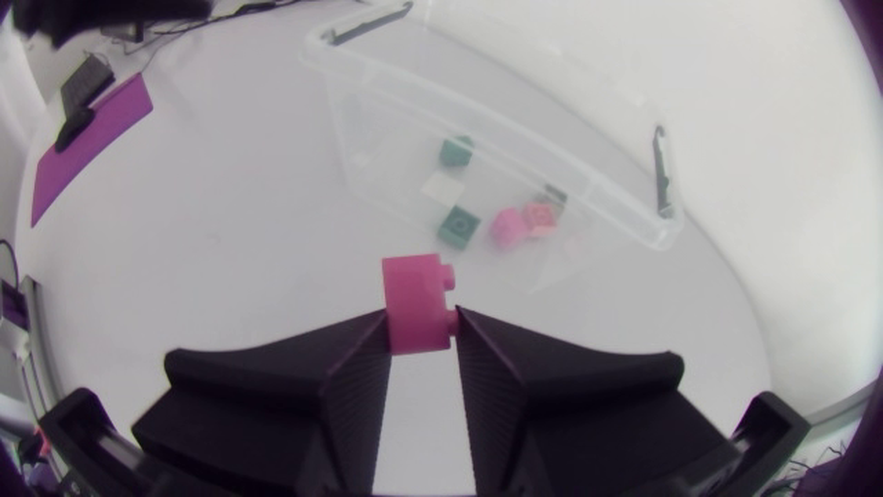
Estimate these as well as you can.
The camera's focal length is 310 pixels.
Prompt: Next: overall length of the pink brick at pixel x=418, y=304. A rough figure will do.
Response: It comes to about 0.03 m.

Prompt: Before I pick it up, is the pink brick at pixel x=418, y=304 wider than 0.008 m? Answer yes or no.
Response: Yes

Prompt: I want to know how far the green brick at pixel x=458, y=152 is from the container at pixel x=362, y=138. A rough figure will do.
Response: Somewhere around 0.09 m.

